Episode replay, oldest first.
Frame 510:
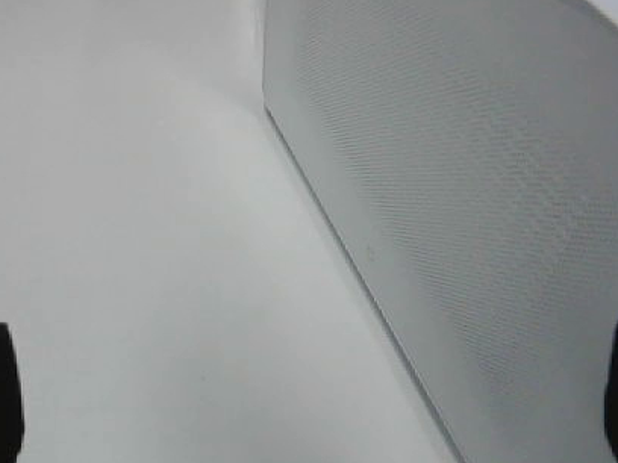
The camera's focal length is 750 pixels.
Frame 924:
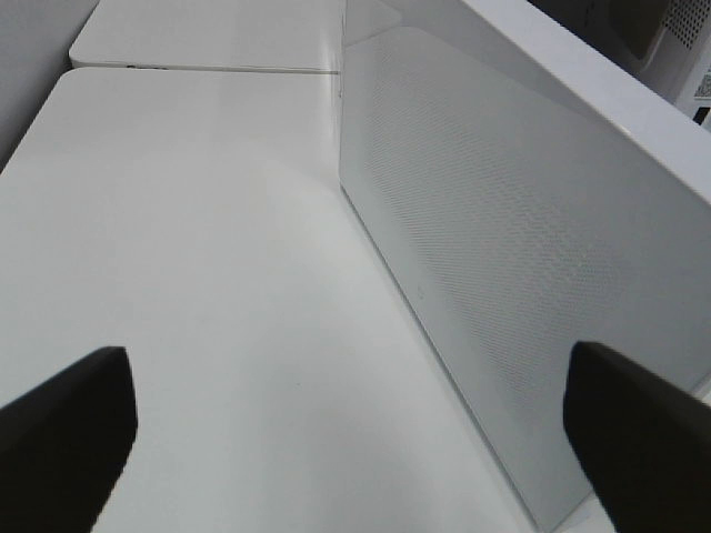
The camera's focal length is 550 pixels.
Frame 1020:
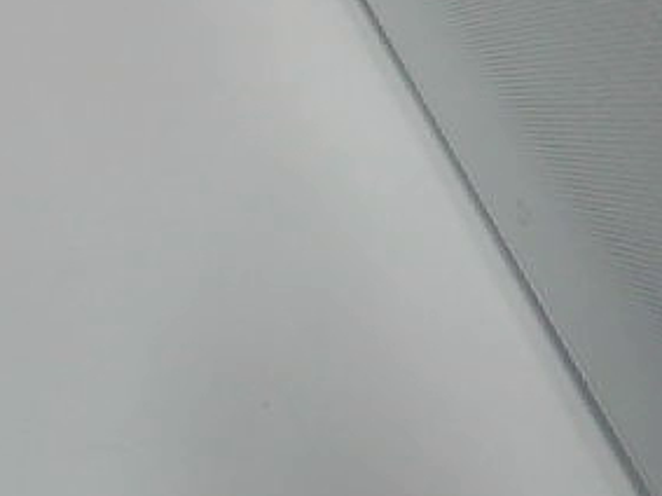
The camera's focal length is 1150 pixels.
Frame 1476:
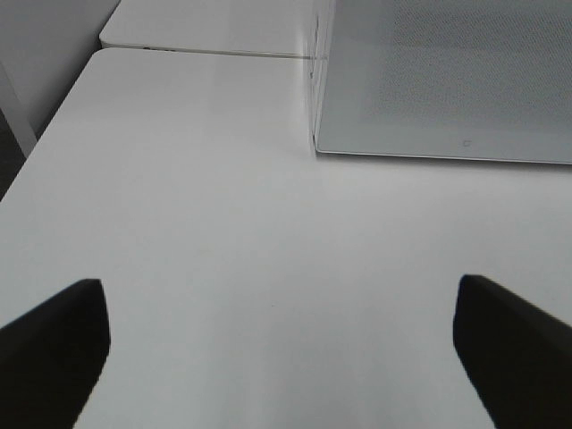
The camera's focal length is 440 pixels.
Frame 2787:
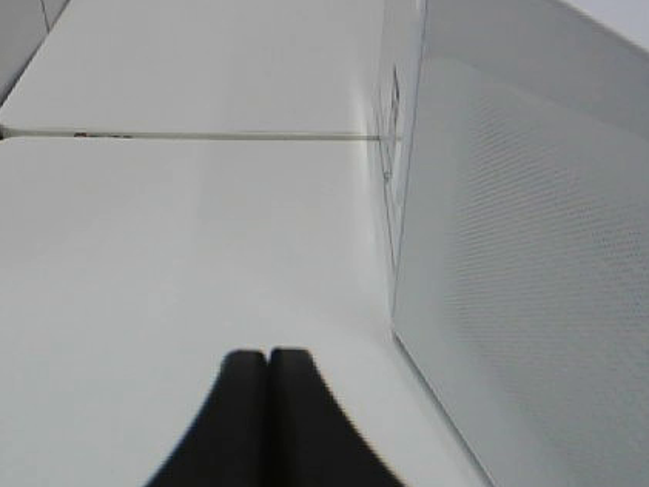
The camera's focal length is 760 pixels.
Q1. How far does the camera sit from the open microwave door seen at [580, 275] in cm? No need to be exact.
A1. about 27 cm

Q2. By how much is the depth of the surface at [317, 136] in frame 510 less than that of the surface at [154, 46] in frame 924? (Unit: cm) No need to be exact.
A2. 27 cm

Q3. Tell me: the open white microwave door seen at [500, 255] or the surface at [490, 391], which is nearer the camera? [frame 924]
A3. the open white microwave door seen at [500, 255]

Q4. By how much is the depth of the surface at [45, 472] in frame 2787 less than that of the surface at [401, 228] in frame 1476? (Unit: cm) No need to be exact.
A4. 8 cm

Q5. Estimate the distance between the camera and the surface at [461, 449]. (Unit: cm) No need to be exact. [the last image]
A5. about 39 cm

